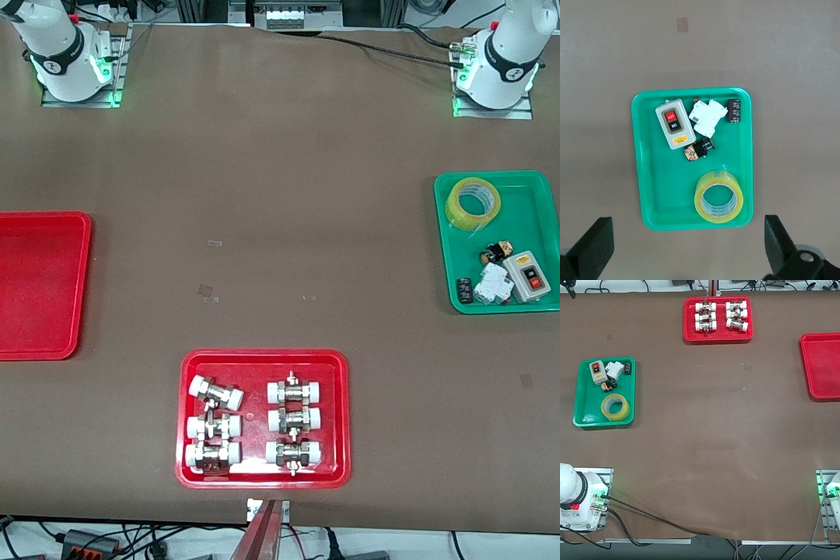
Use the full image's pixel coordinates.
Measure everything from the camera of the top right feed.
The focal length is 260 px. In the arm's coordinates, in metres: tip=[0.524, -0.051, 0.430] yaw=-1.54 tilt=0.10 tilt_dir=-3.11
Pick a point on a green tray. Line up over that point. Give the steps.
Green tray: pixel (646, 161)
Spot straight below the gripper: (701, 117)
Gap right in the image ≈ -0.130 m
Gap up in the image ≈ -0.102 m
Image right, in the arm's axes = (cos(yaw), sin(yaw)) = (cos(-1.54), sin(-1.54)) = (0.031, -1.000)
Image up, in the arm's axes = (-sin(yaw), cos(yaw)) = (1.000, 0.031)
Move = gap right × image right + gap up × image up = -0.130 × (0.031, -1.000) + (-0.102) × (1.000, 0.031) = (-0.106, 0.127) m
Target = tip + move = (0.524, -0.051) + (-0.106, 0.127) = (0.418, 0.076) m
Length of the move = √((-0.106)² + 0.127²) = 0.165 m
Lined up before the move (within 0.02 m)? 0.165 ≥ 0.02, so no
